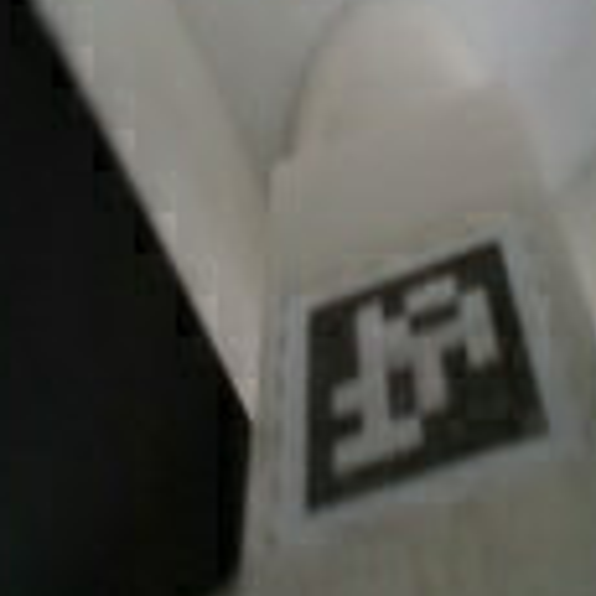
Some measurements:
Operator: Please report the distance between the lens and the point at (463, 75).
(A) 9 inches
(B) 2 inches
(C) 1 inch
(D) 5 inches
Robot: (D)
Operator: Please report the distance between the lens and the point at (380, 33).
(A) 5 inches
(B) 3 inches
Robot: (A)
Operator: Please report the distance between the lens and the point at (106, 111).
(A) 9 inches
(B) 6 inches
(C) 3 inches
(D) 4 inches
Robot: (D)
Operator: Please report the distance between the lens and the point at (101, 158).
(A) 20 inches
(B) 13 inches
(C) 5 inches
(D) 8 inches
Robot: (C)
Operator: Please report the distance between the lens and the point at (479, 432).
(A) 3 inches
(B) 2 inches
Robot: (A)
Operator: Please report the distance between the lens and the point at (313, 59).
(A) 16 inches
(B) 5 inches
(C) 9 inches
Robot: (B)
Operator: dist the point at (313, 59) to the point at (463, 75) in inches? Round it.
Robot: 1 inch
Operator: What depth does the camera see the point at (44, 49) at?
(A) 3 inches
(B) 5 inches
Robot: (B)
